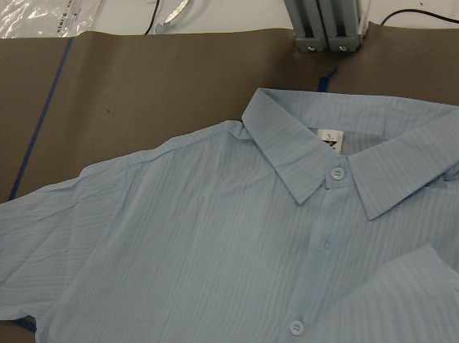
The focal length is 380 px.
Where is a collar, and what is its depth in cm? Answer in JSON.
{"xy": [425, 135], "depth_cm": 33.7}
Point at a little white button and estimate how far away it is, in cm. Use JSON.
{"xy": [295, 327], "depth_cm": 33.8}
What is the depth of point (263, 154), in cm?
40.0
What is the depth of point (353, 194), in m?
0.353
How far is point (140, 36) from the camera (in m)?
0.520
